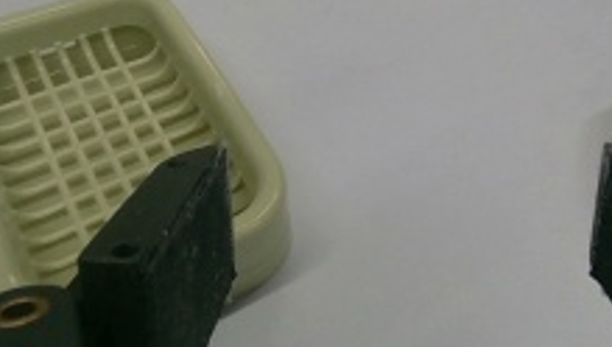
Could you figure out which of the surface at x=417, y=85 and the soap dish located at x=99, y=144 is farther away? the surface at x=417, y=85
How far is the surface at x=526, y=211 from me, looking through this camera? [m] ~0.215m
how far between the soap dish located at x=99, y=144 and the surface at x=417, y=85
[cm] ~12.6cm
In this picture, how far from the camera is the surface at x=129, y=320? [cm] ~7.1cm
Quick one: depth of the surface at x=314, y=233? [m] ~0.209m
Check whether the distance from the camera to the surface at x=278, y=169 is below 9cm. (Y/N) N
